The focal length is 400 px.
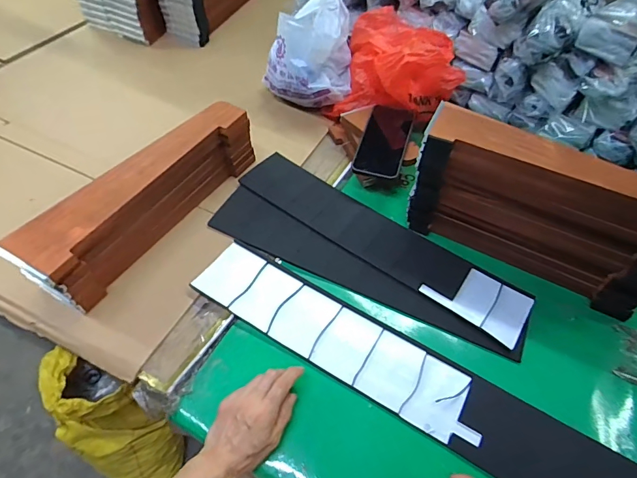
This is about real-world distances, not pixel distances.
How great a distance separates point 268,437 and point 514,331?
13.66 inches

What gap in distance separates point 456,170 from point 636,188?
0.680 ft

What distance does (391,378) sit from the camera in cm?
50.4

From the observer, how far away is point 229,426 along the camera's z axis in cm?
44.6

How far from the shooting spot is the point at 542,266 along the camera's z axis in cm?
57.6

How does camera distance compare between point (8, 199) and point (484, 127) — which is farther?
point (8, 199)

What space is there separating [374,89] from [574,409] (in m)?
0.607

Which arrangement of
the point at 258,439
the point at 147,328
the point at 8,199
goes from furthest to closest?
the point at 8,199 → the point at 147,328 → the point at 258,439

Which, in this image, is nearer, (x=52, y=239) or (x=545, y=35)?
(x=52, y=239)

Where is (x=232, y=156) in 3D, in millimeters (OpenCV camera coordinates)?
(-140, -136, 679)

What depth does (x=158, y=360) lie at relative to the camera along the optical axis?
1.720 ft

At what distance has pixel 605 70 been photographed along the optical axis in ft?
1.993

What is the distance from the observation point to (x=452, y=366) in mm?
509

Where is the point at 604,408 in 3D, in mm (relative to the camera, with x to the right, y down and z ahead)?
(364, 216, 481)

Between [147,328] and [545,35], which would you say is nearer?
[147,328]

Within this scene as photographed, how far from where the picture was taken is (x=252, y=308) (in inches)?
22.35

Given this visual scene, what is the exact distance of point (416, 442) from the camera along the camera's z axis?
1.496ft

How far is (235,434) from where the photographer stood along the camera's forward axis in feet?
1.432

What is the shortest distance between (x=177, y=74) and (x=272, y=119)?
23.1cm

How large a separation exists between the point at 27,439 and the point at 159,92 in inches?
36.88

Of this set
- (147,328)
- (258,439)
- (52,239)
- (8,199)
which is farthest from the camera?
(8,199)

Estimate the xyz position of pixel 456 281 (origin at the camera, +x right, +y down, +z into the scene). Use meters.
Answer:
(0.206, 0.063, 0.582)

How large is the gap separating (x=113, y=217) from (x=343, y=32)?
49.0 centimetres
